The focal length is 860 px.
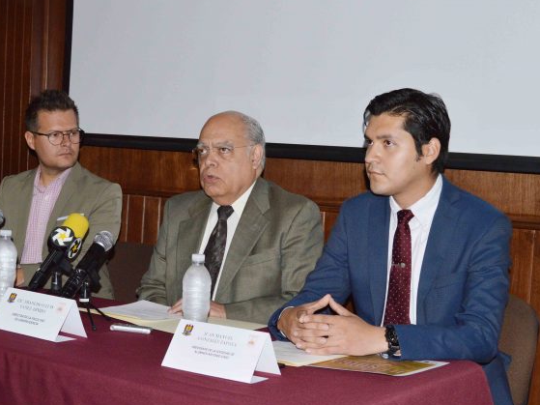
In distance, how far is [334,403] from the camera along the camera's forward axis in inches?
67.8

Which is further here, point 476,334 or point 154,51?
point 154,51

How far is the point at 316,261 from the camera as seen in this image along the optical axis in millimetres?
3163

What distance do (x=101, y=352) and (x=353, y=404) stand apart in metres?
0.72

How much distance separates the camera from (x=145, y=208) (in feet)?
14.9

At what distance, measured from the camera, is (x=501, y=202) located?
136 inches

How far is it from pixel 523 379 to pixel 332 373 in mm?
881

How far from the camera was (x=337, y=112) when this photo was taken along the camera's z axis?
380 cm

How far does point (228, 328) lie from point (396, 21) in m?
2.08

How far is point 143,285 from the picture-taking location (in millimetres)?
3366

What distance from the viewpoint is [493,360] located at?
245 centimetres

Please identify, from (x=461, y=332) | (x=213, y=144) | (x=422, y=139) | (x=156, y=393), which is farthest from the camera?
(x=213, y=144)

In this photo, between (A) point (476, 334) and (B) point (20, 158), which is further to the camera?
(B) point (20, 158)

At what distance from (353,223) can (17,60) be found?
2.92 m

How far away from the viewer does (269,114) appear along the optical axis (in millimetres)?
4006

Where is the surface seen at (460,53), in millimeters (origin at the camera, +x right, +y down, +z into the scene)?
(760, -594, 3464)

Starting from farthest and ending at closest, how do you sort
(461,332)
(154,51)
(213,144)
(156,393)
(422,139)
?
(154,51) > (213,144) > (422,139) > (461,332) > (156,393)

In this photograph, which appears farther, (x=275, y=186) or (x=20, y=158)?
(x=20, y=158)

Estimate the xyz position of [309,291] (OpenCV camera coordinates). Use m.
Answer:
(0.13, 0.29, 2.79)

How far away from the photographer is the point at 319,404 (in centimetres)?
171

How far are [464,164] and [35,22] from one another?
270 centimetres

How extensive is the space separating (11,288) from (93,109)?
240 cm

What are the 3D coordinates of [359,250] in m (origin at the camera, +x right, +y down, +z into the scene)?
(0.29, 0.15, 2.74)
